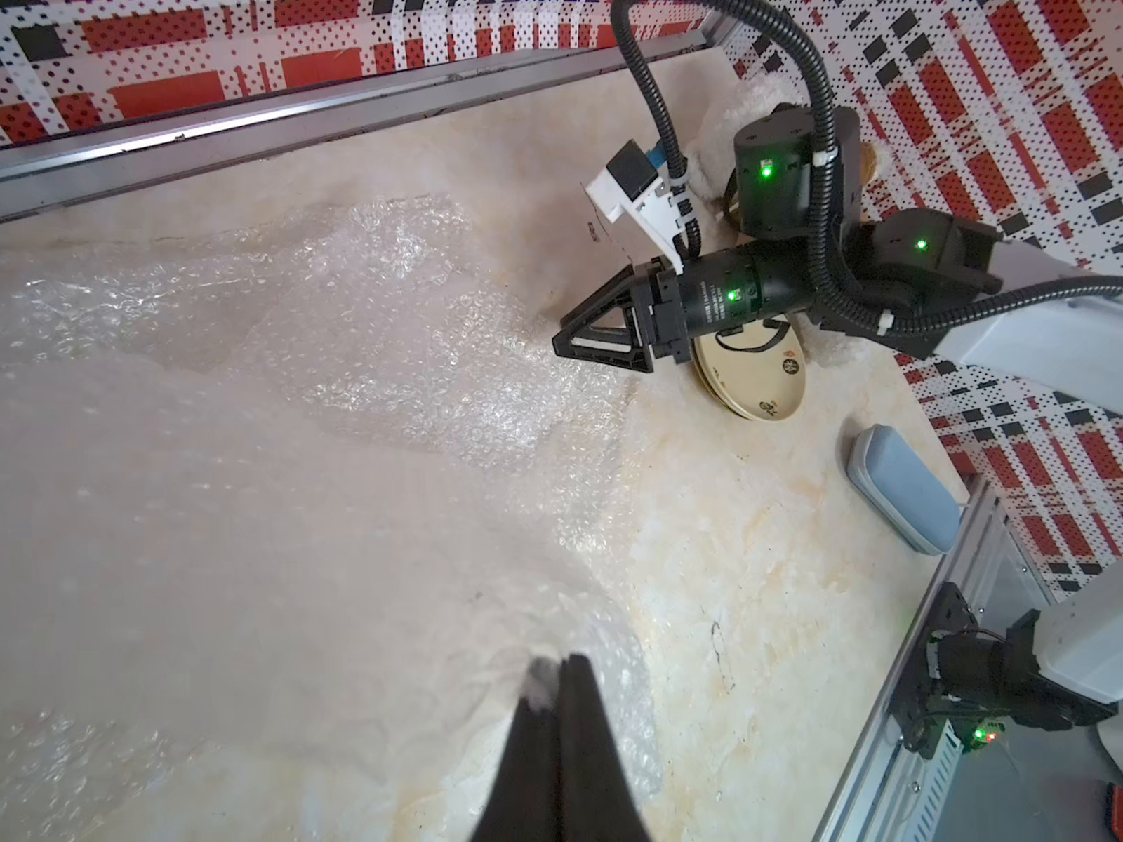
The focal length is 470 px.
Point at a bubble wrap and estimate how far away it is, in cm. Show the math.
Location: (135, 393)
Edge pixels: (237, 232), (270, 750)
Apparent size = sqrt((270 - 237)**2 + (750 - 232)**2) = 519 px
True size ~ 31.0 cm
Depth = focal length * true size / apparent size = 470 * 31.0 / 519 = 28.1 cm
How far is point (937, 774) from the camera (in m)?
0.516
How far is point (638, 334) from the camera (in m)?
0.350
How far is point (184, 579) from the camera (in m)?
0.274
